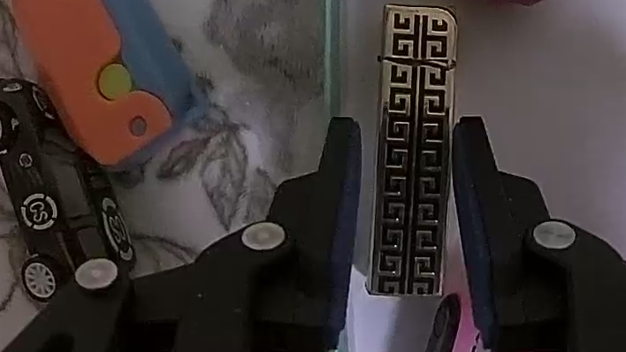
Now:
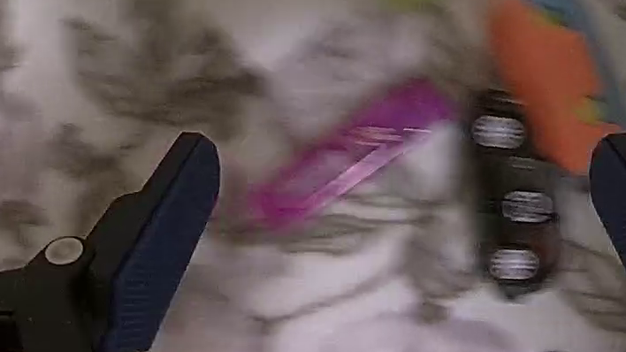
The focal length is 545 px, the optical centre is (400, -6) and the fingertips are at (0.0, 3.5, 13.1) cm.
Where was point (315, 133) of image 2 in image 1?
out of view
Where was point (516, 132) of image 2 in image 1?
[1, 126]
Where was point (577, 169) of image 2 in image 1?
[108, 155]
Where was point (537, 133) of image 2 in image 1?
[59, 120]
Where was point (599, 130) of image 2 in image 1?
[129, 101]
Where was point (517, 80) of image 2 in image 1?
[37, 61]
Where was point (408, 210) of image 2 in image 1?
[1, 222]
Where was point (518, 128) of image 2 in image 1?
[3, 121]
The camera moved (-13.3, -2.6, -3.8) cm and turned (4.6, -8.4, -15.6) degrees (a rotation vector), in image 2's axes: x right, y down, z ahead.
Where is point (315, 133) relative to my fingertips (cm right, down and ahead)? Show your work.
Match in image 1: out of view, so can't triangulate
Estimated depth: about 19.7 cm
Right of the camera: about -3.2 cm
Down from the camera: about 5.2 cm
Offset = (right, down, depth) - fingertips = (-3.2, 5.2, 19.7) - (0.0, 3.5, 13.1) = (-3.2, 1.7, 6.6) cm
Is that point where the fingertips would close? no
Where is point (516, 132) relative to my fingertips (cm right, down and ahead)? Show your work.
Match in image 1: (1, 126)
Lens distortion: too large to triangulate
Estimated depth: about 16.9 cm
Right of the camera: about 3.7 cm
Down from the camera: about 4.4 cm
Offset = (right, down, depth) - fingertips = (3.7, 4.4, 16.9) - (0.0, 3.5, 13.1) = (3.7, 0.9, 3.8) cm
Is that point where the fingertips would close? no
